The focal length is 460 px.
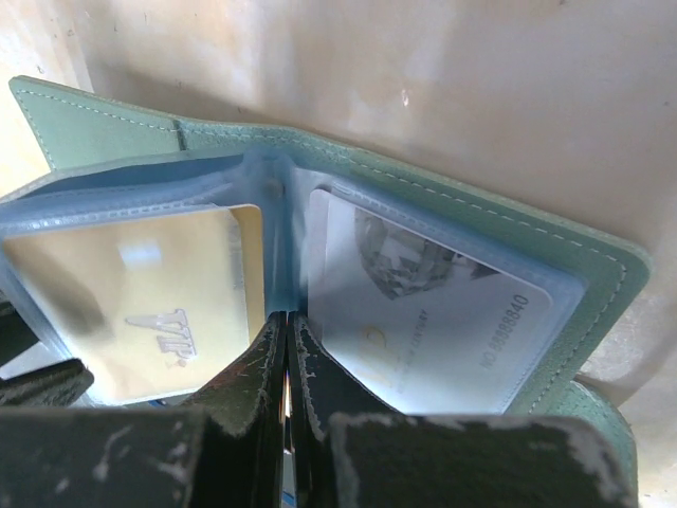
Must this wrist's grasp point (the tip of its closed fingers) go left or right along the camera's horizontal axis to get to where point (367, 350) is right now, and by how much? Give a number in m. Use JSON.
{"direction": "right", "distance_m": 0.024}

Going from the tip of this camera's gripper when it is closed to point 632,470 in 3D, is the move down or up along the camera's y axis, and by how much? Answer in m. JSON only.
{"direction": "down", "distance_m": 0.030}

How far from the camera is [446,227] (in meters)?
0.091

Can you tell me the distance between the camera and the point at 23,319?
0.336 ft

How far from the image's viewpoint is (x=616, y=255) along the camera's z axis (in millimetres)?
81

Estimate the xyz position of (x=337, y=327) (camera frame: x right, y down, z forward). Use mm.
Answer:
(0, 20, 128)

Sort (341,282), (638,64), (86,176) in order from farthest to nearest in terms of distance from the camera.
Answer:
(341,282) > (86,176) > (638,64)

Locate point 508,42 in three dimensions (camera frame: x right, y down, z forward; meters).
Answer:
(0.026, -0.033, 0.073)

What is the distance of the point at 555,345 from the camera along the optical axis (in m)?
0.093

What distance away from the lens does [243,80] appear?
0.104m

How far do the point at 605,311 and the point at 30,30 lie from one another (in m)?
0.171

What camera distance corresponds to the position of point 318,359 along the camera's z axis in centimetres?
10.1

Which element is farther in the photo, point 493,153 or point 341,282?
point 341,282

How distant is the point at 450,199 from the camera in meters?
0.091

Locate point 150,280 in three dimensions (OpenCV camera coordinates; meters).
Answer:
(-0.045, 0.006, 0.106)

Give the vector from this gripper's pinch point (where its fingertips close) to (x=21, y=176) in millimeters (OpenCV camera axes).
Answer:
(-134, -59, 56)

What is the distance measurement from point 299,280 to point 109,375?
2.49 inches

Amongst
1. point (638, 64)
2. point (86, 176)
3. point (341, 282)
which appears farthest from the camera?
point (341, 282)

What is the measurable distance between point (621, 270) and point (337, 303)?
0.208 feet

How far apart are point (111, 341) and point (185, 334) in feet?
0.064

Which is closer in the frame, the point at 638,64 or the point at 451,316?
the point at 638,64

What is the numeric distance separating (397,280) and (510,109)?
4.2cm

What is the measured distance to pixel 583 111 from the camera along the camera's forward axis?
0.244ft

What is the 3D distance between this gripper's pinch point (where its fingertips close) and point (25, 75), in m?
0.125

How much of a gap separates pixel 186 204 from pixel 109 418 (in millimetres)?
68

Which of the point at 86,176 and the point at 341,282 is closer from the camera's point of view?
the point at 86,176

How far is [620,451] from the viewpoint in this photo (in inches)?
4.32
